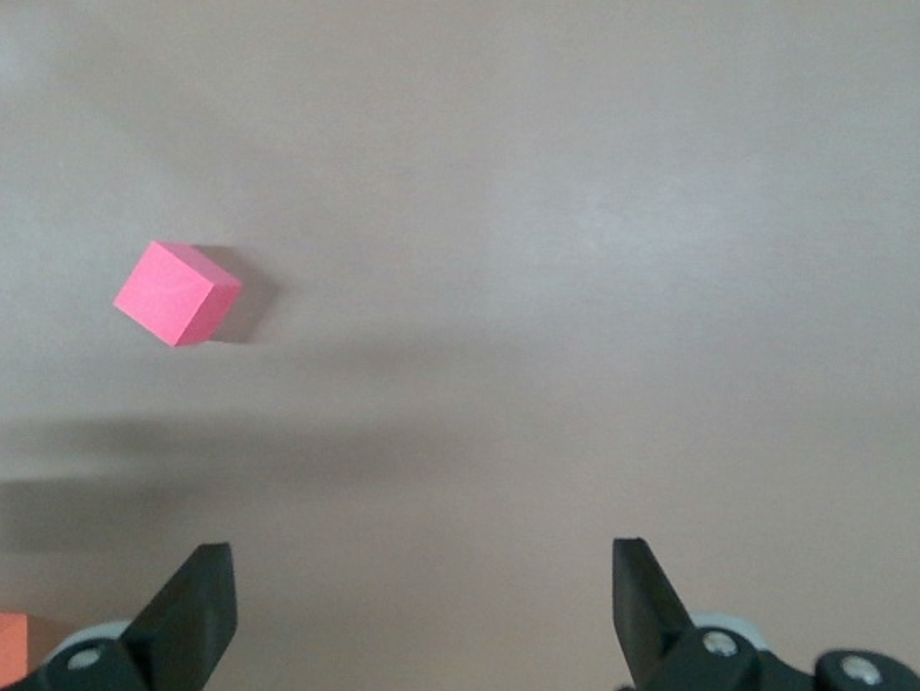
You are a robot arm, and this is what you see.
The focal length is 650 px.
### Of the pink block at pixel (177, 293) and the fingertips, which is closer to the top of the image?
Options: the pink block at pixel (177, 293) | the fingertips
the pink block at pixel (177, 293)

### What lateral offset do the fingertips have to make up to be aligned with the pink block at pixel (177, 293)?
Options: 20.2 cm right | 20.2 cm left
20.2 cm left

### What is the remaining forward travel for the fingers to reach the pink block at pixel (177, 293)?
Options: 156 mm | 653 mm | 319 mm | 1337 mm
319 mm

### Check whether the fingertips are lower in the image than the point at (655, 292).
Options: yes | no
yes

